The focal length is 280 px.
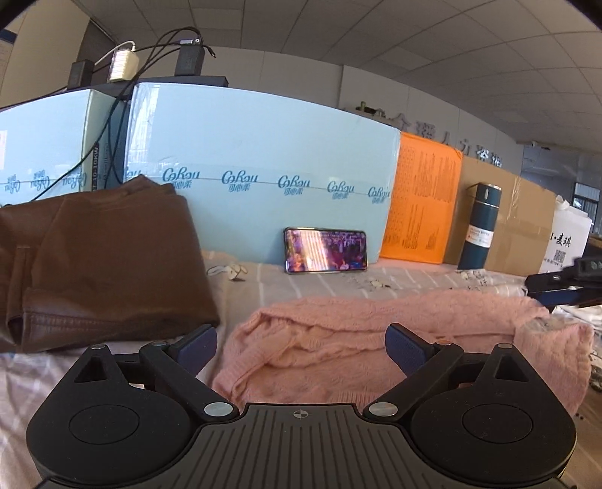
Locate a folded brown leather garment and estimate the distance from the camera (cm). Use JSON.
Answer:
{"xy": [98, 263], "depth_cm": 21.1}

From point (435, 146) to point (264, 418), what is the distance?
64.3 cm

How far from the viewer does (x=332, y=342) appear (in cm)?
24.6

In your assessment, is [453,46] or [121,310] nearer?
[121,310]

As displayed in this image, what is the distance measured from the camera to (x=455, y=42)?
196.7cm

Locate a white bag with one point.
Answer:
(564,241)

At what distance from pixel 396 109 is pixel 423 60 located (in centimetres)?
113.4

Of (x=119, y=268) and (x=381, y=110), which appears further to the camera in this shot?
(x=381, y=110)

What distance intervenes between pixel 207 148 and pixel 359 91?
4.115m

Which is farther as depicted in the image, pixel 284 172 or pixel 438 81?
pixel 438 81

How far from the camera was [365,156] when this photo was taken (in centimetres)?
46.3

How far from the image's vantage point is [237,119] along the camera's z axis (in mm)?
361

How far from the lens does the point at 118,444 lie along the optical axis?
0.134ft

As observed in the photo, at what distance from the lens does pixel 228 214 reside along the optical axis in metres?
0.402

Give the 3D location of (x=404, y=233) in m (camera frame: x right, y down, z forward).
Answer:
(0.225, -0.058, 0.600)

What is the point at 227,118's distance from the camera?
35.4cm

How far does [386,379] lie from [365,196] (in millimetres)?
353

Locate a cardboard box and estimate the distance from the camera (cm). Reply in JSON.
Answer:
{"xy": [523, 226], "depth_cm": 61.3}

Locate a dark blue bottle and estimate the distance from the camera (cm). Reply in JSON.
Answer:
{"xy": [482, 233], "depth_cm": 54.1}

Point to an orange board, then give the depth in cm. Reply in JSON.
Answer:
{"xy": [425, 211], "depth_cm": 58.8}

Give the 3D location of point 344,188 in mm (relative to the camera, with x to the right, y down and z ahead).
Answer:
(70, -122, 467)

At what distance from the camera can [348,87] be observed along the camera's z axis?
3.558 metres

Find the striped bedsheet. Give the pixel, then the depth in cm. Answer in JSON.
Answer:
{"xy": [294, 286], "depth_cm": 37.7}
